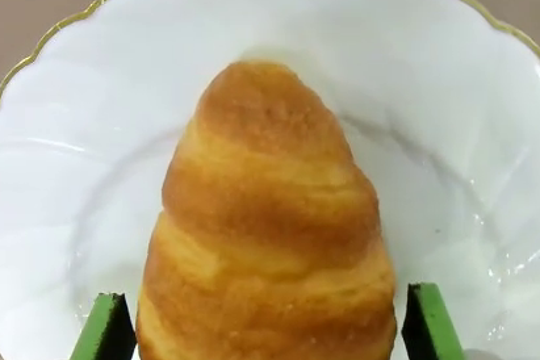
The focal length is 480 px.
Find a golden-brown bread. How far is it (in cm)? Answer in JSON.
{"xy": [263, 271], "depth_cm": 9.6}
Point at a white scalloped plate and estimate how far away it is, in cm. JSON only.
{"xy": [493, 178], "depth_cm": 11.1}
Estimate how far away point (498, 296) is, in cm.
12.9
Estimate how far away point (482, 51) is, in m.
0.10
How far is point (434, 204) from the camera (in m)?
0.12
